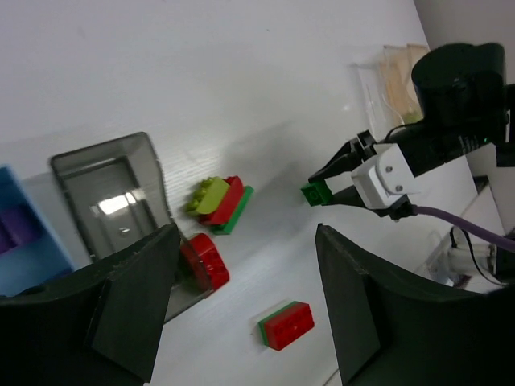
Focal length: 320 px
1. In the camera's view, would moving the gripper a little to the left bring it sideways nearer to the purple brick located at [22, 227]?
Yes
2. If a hand at the photo's centre reaches for the purple brick located at [22, 227], does it go left or right?
Left
3. If the blue bin located at [35, 257] were shoved to the left across the picture, would it head toward the edge or the middle?
The edge
4. A card covers exactly one half of the image, left or right. Which half must it be if the part of the blue bin located at [35, 257] is showing?
Right
